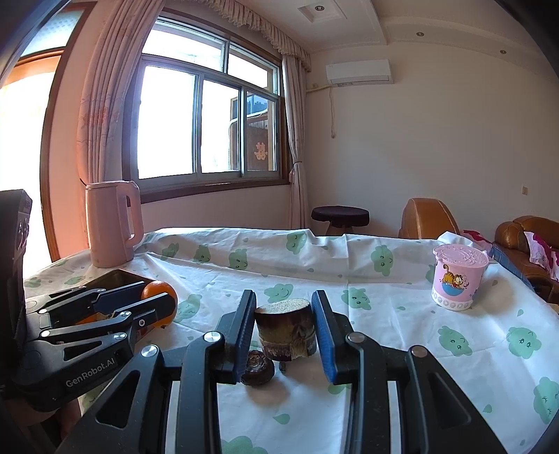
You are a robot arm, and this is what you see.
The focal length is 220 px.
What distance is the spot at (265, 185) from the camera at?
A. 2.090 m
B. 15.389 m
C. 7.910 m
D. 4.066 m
A
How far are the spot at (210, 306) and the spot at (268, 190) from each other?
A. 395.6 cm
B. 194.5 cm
B
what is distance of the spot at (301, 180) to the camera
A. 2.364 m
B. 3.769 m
A
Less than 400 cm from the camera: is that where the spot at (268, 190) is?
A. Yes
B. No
A
